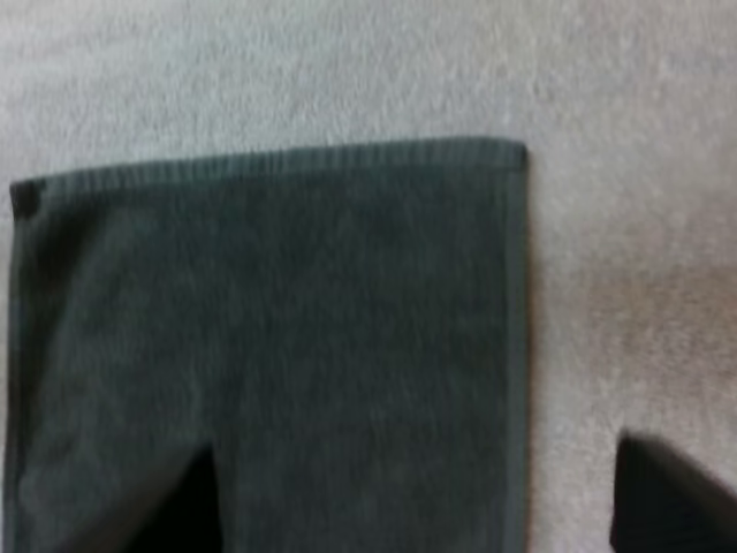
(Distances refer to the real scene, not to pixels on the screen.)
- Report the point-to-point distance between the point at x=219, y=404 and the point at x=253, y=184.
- 121 mm.
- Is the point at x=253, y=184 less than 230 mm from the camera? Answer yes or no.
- No.
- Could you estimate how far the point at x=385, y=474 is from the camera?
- 333 mm.
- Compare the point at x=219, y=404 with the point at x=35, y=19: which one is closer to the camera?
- The point at x=219, y=404.
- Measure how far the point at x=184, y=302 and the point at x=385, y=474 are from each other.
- 146 mm.
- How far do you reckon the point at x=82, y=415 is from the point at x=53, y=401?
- 24 mm.
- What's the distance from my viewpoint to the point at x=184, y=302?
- 387 mm.
